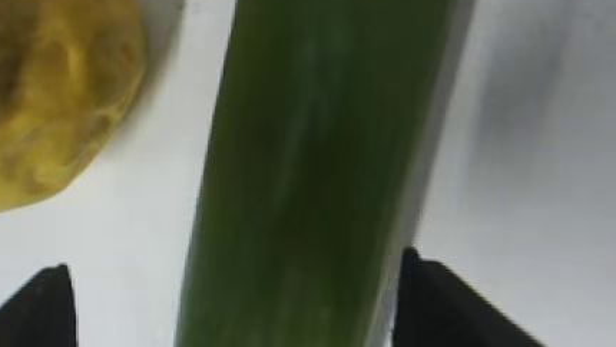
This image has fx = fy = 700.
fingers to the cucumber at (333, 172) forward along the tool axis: 1.7 cm
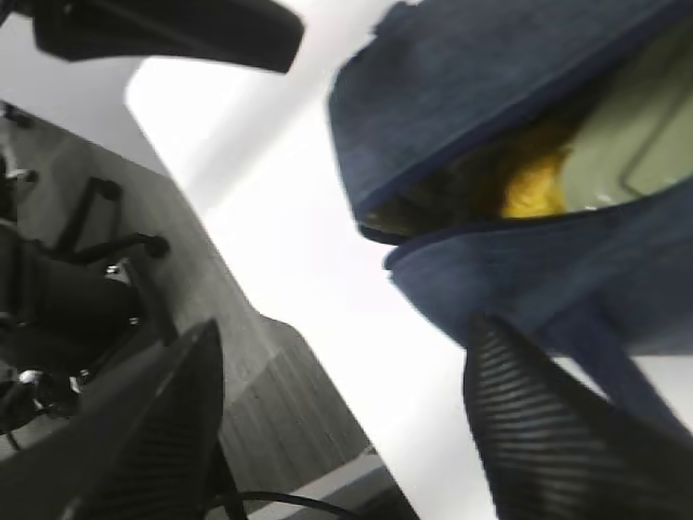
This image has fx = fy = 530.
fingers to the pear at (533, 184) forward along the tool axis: 16.0 cm
